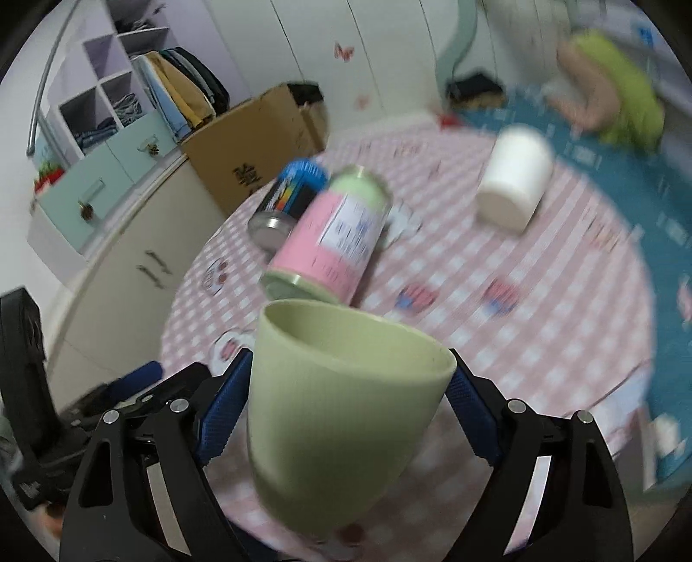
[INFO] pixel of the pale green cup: 341,415
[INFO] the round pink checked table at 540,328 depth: 6.0 inches
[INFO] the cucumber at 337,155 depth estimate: not visible
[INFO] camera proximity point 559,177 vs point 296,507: point 296,507
